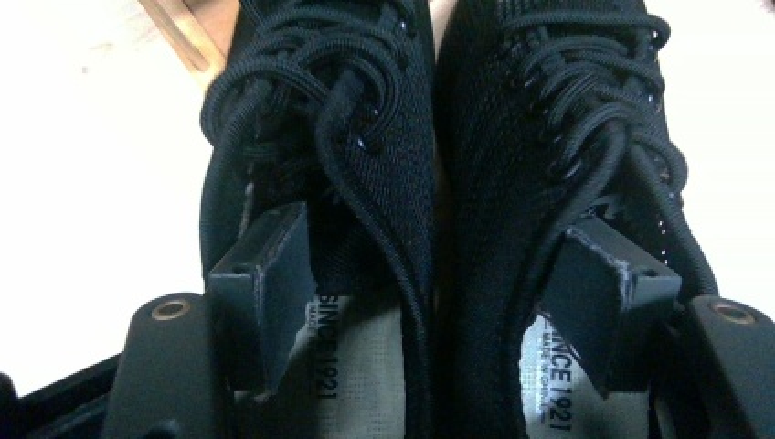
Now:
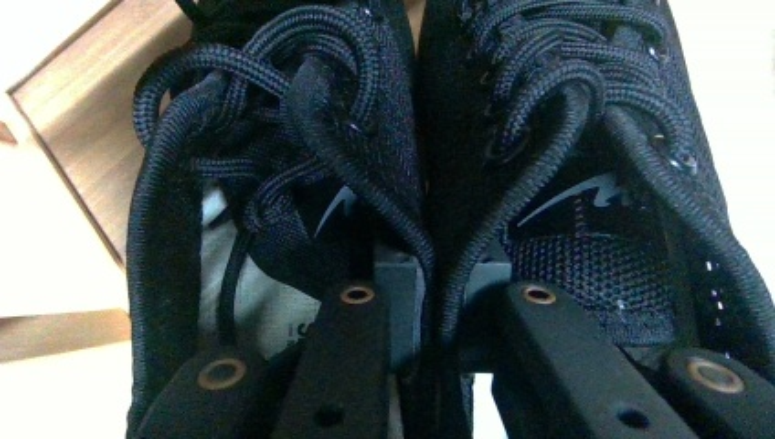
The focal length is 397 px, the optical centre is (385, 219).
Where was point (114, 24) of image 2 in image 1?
out of view
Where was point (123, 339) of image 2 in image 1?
[196, 54]
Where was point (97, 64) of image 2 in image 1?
out of view
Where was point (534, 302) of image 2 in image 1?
on the gripper
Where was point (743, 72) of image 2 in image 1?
out of view
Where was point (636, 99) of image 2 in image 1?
moved
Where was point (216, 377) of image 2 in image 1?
on the gripper
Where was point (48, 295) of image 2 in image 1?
[112, 43]
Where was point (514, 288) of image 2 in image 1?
on the gripper
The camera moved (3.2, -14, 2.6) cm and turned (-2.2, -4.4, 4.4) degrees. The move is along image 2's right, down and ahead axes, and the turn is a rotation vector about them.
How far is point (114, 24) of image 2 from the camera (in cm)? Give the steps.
Same point in image 1: out of view, so can't triangulate
Depth ≈ 22.6 cm
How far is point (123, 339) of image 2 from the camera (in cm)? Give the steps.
Same point in image 1: (196, 54)
Lens distortion: small
With the camera's turn undone = (196, 54) rotated by (2.2, 4.4, -4.4) degrees = (217, 56)
Shift in y = 56 − 339 = -283 px
Pixels from centre = 56 − 219 = -163 px
Depth = (focal length × move down − pixels from centre × move ahead) / shift = (397 × (-14) − (-163) × 2.6) / (-283) = (-5558 − (-423.8)) / (-283) = -5134.2 / (-283) = 18.1 cm
